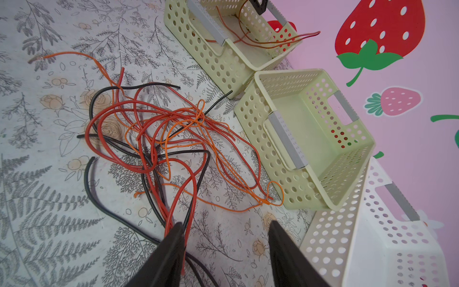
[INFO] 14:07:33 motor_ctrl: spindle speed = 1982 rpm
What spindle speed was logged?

1982 rpm

What planar move lines the claw up with the white basket at (335, 236), no forward motion, in centimeters?

The move is 14.9 cm right and 12.0 cm down.

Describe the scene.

A tangle of red, orange and black cables lies on a surface with a fern and flower pattern. Beside it is a row of plastic baskets, the farthest holding some reddish cable, next to a pink area decorated with strawberries. Dark gripper fingers show at the bottom edge.

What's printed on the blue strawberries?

The strawberries are red and pink, not blue.

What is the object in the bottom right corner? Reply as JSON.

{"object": "white perforated plastic basket"}

